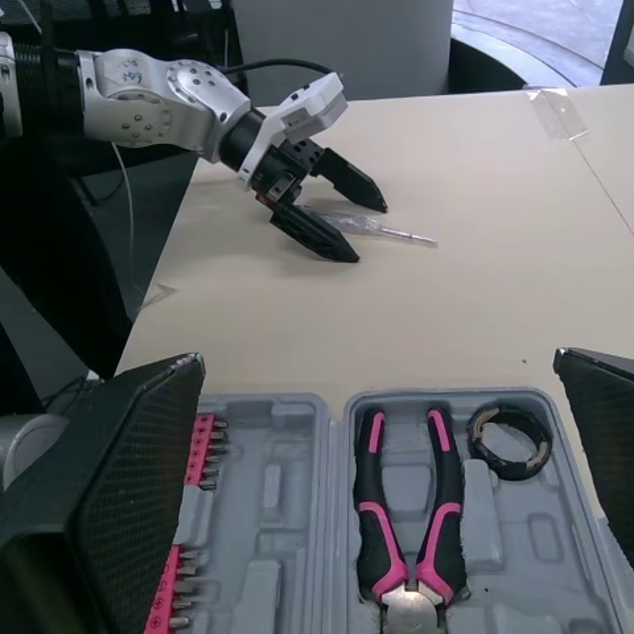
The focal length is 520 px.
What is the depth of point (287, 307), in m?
0.399
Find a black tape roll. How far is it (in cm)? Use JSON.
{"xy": [519, 419], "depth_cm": 29.5}
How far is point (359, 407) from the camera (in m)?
0.307
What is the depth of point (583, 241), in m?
0.432
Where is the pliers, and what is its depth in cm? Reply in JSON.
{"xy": [414, 610], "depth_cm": 22.8}
